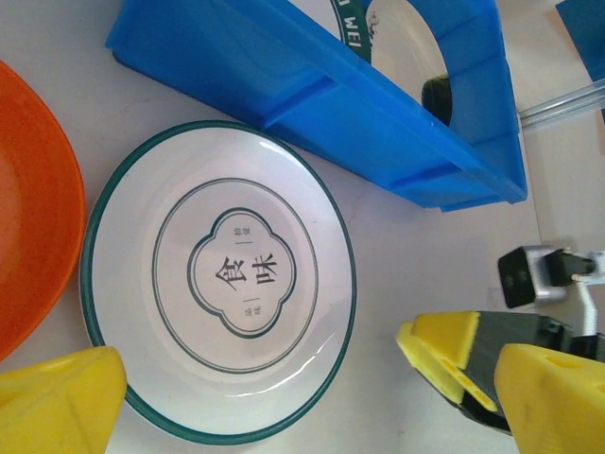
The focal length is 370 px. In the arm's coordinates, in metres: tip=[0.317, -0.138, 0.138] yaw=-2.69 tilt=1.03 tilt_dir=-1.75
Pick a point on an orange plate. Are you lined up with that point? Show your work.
Orange plate: at (34, 208)
Going straight down, the gripper lands at: (136, 358)
Error right in the image ~ -0.051 m
Error up in the image ~ 0.059 m
Image right, in the arm's axes = (cos(yaw), sin(yaw)) = (cos(-2.69), sin(-2.69)) = (-0.900, -0.436)
Image up, in the arm's axes = (-sin(yaw), cos(yaw)) = (0.436, -0.900)
Move = error right * image right + error up * image up = -0.051 * (-0.900, -0.436) + 0.059 * (0.436, -0.900) = (0.072, -0.031) m
Goal = tip + move = (0.317, -0.138) + (0.072, -0.031) = (0.389, -0.169) m
Length of the move = sqrt(0.072**2 + (-0.031)**2) = 0.078 m
Lined up (within 0.02 m)? 0.078 >= 0.02, so no
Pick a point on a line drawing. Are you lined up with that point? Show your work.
Line drawing: at (217, 279)
Going straight down, the gripper lands at: (136, 358)
Error right in the image ~ 0.041 m
Error up in the image ~ 0.041 m
Image right, in the arm's axes = (cos(yaw), sin(yaw)) = (cos(-2.69), sin(-2.69)) = (-0.900, -0.436)
Image up, in the arm's axes = (-sin(yaw), cos(yaw)) = (0.436, -0.900)
Move = error right * image right + error up * image up = 0.041 * (-0.900, -0.436) + 0.041 * (0.436, -0.900) = (-0.019, -0.055) m
Goal = tip + move = (0.317, -0.138) + (-0.019, -0.055) = (0.298, -0.193) m
Length of the move = sqrt((-0.019)**2 + (-0.055)**2) = 0.058 m
Lined up (within 0.02 m)? 0.058 >= 0.02, so no
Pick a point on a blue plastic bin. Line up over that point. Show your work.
Blue plastic bin: at (312, 85)
Going straight down, the gripper lands at: (136, 358)
Error right in the image ~ 0.050 m
Error up in the image ~ 0.138 m
Image right, in the arm's axes = (cos(yaw), sin(yaw)) = (cos(-2.69), sin(-2.69)) = (-0.900, -0.436)
Image up, in the arm's axes = (-sin(yaw), cos(yaw)) = (0.436, -0.900)
Move = error right * image right + error up * image up = 0.050 * (-0.900, -0.436) + 0.138 * (0.436, -0.900) = (0.015, -0.146) m
Goal = tip + move = (0.317, -0.138) + (0.015, -0.146) = (0.332, -0.284) m
Length of the move = sqrt(0.015**2 + (-0.146)**2) = 0.147 m
Lined up before moving (within 0.02 m)? 0.147 >= 0.02, so no
